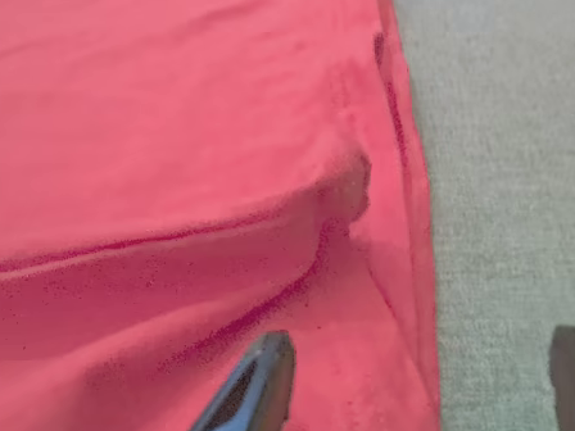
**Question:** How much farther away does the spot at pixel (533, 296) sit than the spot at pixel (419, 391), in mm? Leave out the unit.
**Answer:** 28

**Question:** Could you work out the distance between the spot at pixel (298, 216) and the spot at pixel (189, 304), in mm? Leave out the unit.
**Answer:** 31

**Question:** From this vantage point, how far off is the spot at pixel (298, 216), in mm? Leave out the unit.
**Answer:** 137

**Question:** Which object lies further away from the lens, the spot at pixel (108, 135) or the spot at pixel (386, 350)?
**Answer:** spot at pixel (108, 135)

